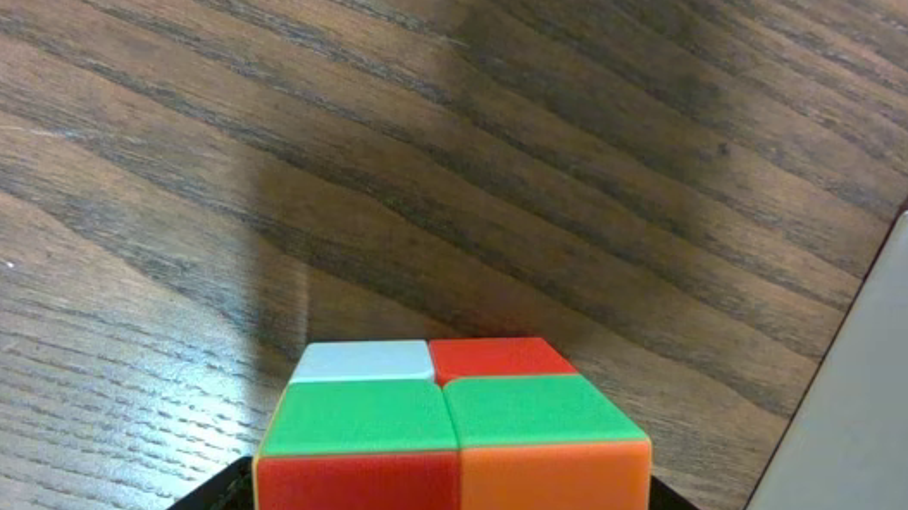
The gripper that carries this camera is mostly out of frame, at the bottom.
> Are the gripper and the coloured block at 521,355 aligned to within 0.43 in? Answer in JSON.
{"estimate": false}
